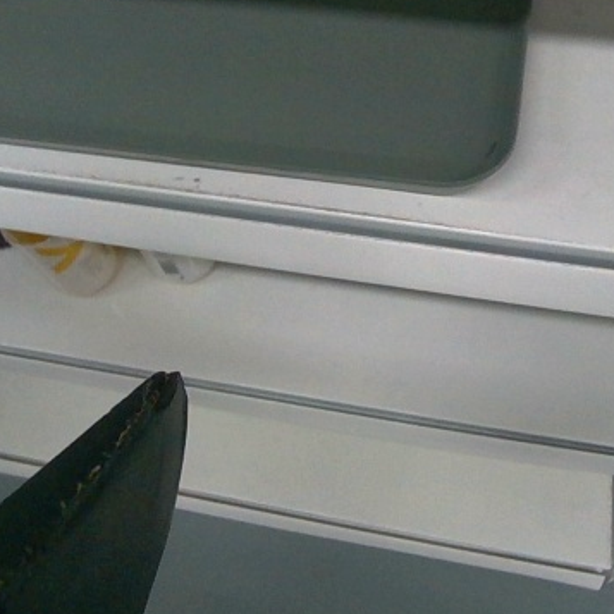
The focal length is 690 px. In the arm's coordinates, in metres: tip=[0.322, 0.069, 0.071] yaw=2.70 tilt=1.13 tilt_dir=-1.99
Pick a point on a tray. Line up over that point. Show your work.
Tray: at (269, 16)
Spot straight below the gripper: (436, 569)
Offset right in the image ≈ -0.089 m
Offset up in the image ≈ 0.283 m
Image right, in the arm's axes = (cos(yaw), sin(yaw)) = (cos(2.70), sin(2.70)) = (-0.904, 0.427)
Image up, in the arm's axes = (-sin(yaw), cos(yaw)) = (-0.427, -0.904)
Move = offset right × image right + offset up × image up = -0.089 × (-0.904, 0.427) + 0.283 × (-0.427, -0.904) = (-0.040, -0.294) m
Goal = tip + move = (0.322, 0.069) + (-0.040, -0.294) = (0.282, -0.225) m
Distance to move = √((-0.040)² + (-0.294)²) = 0.297 m
Lined up already (within 0.02 m)? 0.297 ≥ 0.02, so no
